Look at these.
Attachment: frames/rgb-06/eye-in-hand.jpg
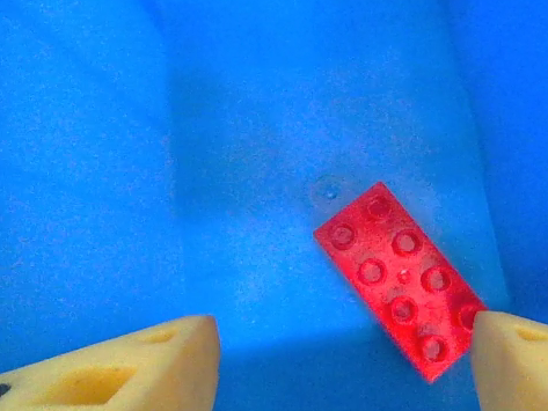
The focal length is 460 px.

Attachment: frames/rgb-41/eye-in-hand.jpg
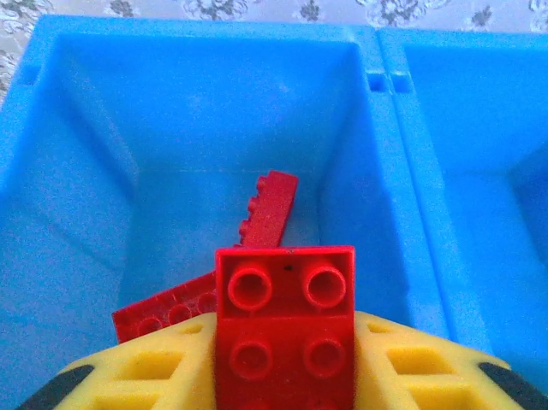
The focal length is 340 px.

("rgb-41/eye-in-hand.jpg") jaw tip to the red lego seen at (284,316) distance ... 21 millimeters
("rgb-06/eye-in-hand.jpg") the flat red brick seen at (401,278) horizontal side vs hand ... right
